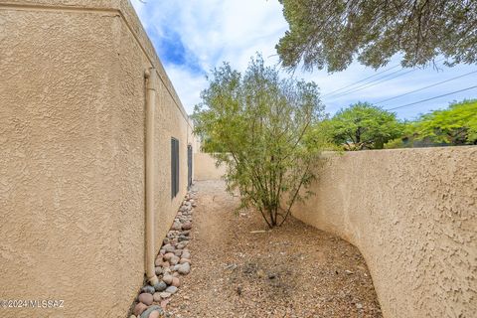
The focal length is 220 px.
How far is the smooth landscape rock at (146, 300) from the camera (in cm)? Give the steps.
Edge pixels: (137, 298), (153, 298)
Actual span: about 20.9 cm
Apparent span = 153 - 137 = 16 px
Depth = focal length * actual span / apparent span = 220 * 20.9 / 16 = 287.4 cm
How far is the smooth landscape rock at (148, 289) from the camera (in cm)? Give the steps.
Edge pixels: (141, 288), (155, 290)
Actual span: about 19.8 cm
Apparent span = sqrt((155 - 141)^2 + (290 - 288)^2) = 14 px
Depth = focal length * actual span / apparent span = 220 * 19.8 / 14 = 311.1 cm
